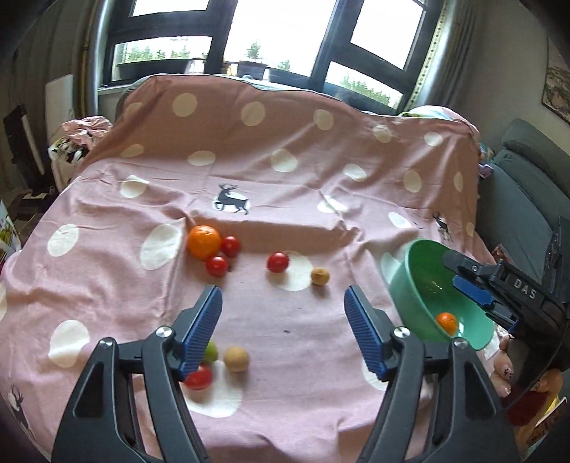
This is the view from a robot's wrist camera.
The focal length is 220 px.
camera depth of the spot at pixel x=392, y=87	1054 mm.
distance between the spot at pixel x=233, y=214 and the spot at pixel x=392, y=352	293 mm.
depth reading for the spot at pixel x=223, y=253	286 mm.
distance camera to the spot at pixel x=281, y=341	220 mm.
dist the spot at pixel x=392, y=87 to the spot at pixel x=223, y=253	1454 mm.
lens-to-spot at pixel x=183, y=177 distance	401 mm.
